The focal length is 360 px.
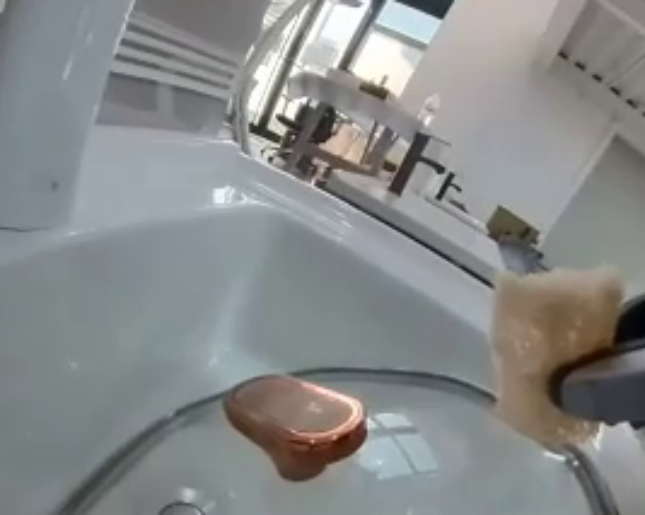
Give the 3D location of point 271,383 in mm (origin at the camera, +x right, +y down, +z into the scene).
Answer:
(-24, 54, 154)

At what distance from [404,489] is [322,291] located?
0.189 metres

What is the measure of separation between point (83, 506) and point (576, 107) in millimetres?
4863

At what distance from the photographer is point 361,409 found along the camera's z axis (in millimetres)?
129

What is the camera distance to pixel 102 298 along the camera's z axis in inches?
7.97

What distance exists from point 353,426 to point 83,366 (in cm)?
17.0

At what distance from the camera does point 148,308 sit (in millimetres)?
242

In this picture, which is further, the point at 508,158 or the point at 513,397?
the point at 508,158

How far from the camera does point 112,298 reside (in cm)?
21.0

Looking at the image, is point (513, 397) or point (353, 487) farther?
point (353, 487)

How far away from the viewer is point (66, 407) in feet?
0.597

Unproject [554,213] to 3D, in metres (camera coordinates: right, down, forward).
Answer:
(2.607, -0.665, 3.865)

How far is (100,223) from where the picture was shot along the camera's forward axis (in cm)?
19.5

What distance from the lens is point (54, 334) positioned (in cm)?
17.3

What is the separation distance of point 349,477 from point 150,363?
18.3 centimetres

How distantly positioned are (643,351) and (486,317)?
0.648ft

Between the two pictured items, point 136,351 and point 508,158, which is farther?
point 508,158

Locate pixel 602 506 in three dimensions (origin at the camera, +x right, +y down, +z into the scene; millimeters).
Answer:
(140, 113, 117)

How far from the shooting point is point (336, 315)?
1.075 ft

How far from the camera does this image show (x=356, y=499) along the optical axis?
243 millimetres

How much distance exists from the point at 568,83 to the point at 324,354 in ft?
15.366

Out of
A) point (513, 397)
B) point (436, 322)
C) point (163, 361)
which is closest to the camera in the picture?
point (513, 397)

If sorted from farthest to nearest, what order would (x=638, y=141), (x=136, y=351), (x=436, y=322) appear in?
(x=638, y=141) > (x=436, y=322) > (x=136, y=351)
